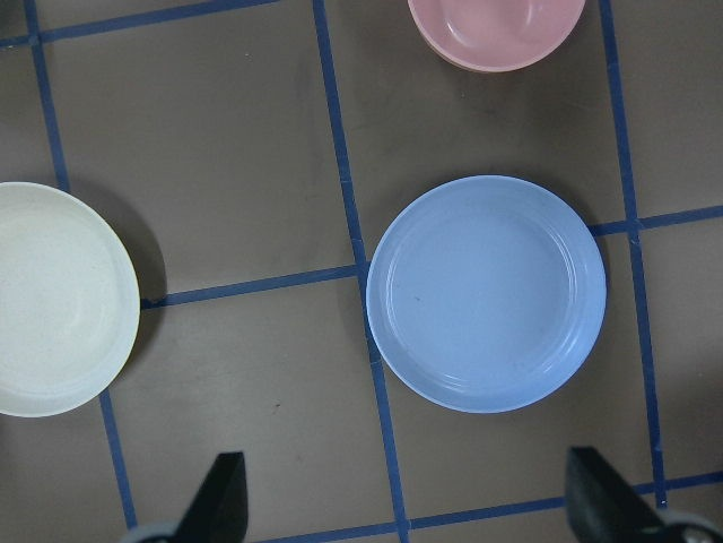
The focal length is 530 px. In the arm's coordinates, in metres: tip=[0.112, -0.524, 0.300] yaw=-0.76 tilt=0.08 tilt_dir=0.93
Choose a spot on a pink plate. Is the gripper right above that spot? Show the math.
Pink plate: at (478, 34)
Where the gripper would land: (383, 329)
Gap right in the image ≈ 0.086 m
Gap up in the image ≈ 0.245 m
Image right, in the arm's axes = (cos(yaw), sin(yaw)) = (cos(-0.76), sin(-0.76)) = (0.725, -0.689)
Image up, in the arm's axes = (-sin(yaw), cos(yaw)) = (0.689, 0.725)
Move = gap right × image right + gap up × image up = 0.086 × (0.725, -0.689) + 0.245 × (0.689, 0.725) = (0.231, 0.118) m
Goal = tip + move = (0.112, -0.524) + (0.231, 0.118) = (0.343, -0.406) m
Length of the move = √(0.231² + 0.118²) = 0.259 m
Lined up (within 0.02 m)? 0.259 ≥ 0.02, so no
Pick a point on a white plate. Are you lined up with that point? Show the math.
White plate: at (486, 289)
Where the gripper would land: (383, 329)
Gap right in the image ≈ 0.091 m
Gap up in the image ≈ 0.032 m
Image right, in the arm's axes = (cos(yaw), sin(yaw)) = (cos(-0.76), sin(-0.76)) = (0.725, -0.689)
Image up, in the arm's axes = (-sin(yaw), cos(yaw)) = (0.689, 0.725)
Move = gap right × image right + gap up × image up = 0.091 × (0.725, -0.689) + 0.032 × (0.689, 0.725) = (0.088, -0.039) m
Goal = tip + move = (0.112, -0.524) + (0.088, -0.039) = (0.200, -0.563) m
Length of the move = √(0.088² + (-0.039)²) = 0.096 m
Lined up (within 0.02 m)? 0.096 ≥ 0.02, so no
